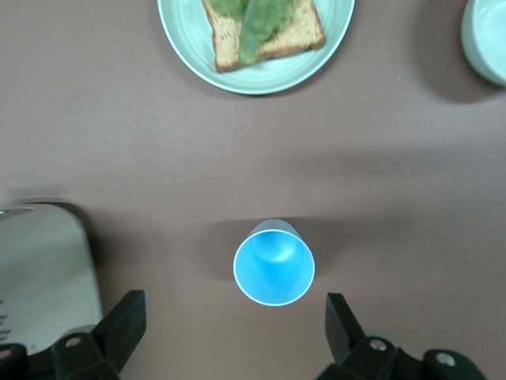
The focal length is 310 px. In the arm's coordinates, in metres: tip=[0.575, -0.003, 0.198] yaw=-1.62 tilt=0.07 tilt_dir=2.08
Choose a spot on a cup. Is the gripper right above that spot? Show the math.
Cup: at (273, 264)
Going straight down, the gripper lands at: (256, 228)
Error right in the picture ~ 0.018 m
Error up in the picture ~ -0.050 m
Picture right, in the arm's axes = (cos(yaw), sin(yaw)) = (cos(-1.62), sin(-1.62)) = (-0.049, -0.999)
Picture up, in the arm's axes = (-sin(yaw), cos(yaw)) = (0.999, -0.049)
Move = error right * picture right + error up * picture up = 0.018 * (-0.049, -0.999) + (-0.050) * (0.999, -0.049) = (-0.051, -0.016) m
Goal = tip + move = (0.575, -0.003) + (-0.051, -0.016) = (0.524, -0.019) m
Length of the move = sqrt((-0.051)**2 + (-0.016)**2) = 0.053 m
Lined up (within 0.02 m)? 0.053 >= 0.02, so no
